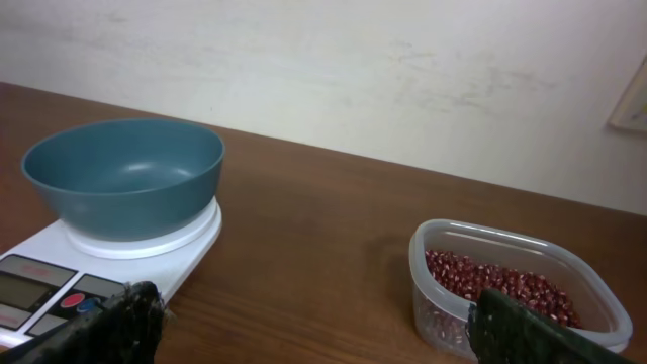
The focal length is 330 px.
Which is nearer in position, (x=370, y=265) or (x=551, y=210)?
(x=370, y=265)

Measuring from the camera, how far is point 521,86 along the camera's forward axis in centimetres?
52.6

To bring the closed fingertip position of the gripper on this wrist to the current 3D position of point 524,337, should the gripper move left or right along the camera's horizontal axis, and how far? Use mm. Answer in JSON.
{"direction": "right", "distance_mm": 46}

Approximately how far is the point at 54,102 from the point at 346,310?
0.732m

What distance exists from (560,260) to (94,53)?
0.835 m

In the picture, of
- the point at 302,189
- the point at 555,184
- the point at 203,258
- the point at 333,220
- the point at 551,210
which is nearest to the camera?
the point at 203,258

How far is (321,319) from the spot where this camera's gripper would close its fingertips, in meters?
0.222

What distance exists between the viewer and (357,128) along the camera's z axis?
615mm

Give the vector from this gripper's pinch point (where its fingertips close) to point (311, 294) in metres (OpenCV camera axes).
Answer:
(-0.008, 0.076, 0.226)

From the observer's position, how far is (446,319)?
0.844 ft

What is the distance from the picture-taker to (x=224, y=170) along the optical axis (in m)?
0.517

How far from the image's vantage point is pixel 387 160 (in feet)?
2.071

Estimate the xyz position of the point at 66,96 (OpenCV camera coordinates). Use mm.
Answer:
(-552, -184, 704)

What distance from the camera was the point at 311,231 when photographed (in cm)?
41.0

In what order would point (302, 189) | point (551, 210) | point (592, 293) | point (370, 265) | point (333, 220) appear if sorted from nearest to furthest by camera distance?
point (592, 293)
point (370, 265)
point (333, 220)
point (302, 189)
point (551, 210)

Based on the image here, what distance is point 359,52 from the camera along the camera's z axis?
553mm

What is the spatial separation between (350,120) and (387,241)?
0.274m

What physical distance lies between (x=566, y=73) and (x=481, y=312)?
0.572m

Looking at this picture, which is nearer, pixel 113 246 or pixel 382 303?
pixel 113 246

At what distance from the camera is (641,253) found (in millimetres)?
472

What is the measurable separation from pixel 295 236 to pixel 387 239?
0.117 metres

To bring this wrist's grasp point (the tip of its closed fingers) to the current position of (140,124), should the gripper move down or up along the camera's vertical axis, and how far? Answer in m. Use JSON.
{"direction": "up", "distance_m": 0.100}

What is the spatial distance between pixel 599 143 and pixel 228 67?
0.658 meters

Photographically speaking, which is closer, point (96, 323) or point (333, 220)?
point (96, 323)

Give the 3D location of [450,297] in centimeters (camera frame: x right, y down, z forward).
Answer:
(9.5, 8.6, 24.0)

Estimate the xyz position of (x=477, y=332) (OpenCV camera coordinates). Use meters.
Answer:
(0.045, 0.044, 0.094)

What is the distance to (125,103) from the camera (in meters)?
0.694
